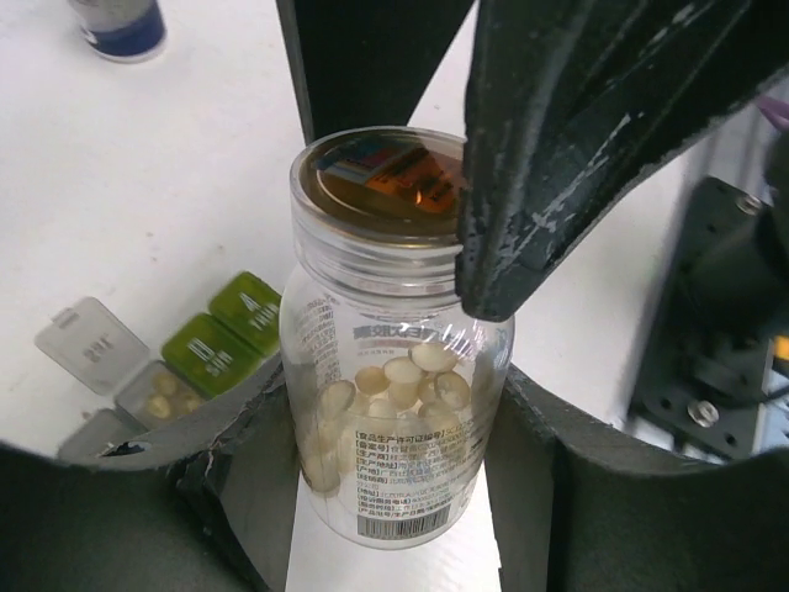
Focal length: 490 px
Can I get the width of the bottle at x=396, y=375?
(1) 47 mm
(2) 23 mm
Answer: (1) 47 mm
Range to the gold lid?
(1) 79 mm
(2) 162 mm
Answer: (1) 79 mm
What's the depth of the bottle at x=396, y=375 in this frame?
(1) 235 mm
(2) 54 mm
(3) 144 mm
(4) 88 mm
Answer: (4) 88 mm
